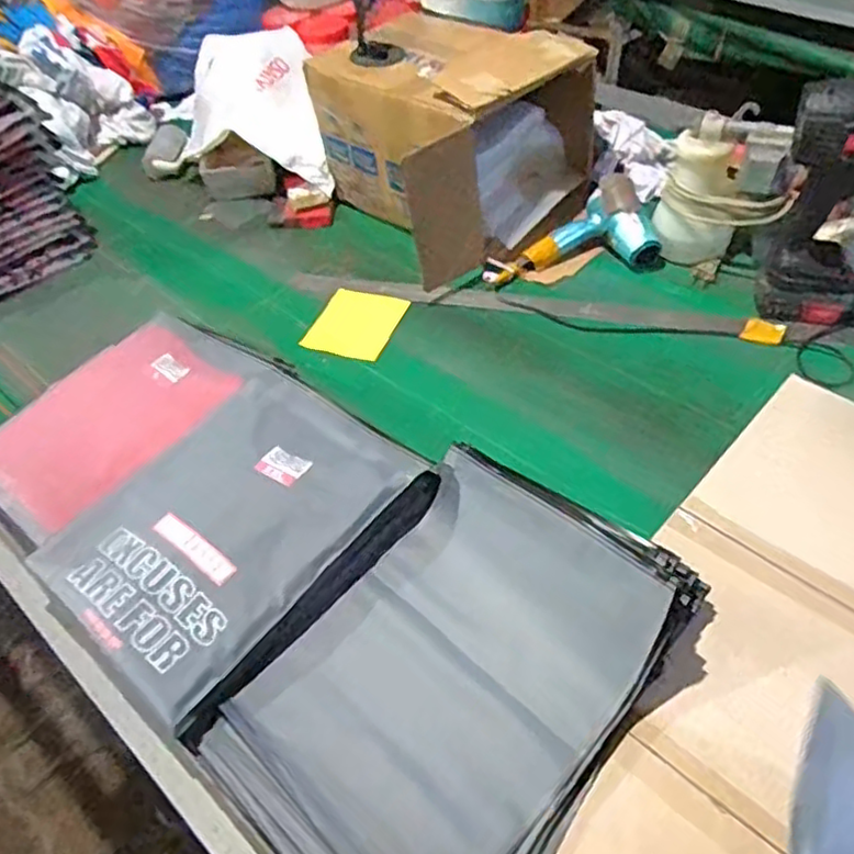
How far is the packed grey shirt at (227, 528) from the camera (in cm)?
72.2
